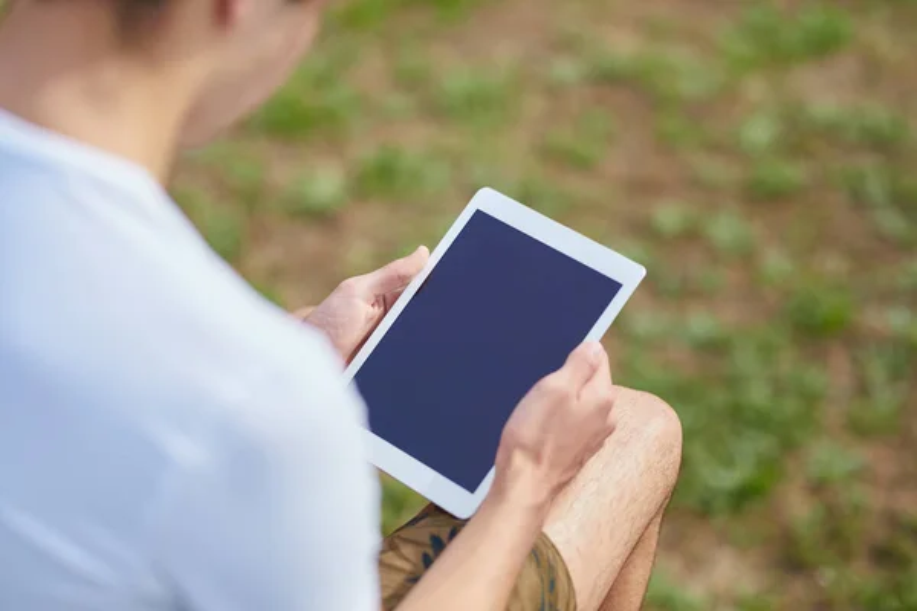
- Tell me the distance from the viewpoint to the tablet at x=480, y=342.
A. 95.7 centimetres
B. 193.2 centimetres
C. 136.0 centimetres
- C
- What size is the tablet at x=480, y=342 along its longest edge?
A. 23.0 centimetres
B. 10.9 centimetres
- A
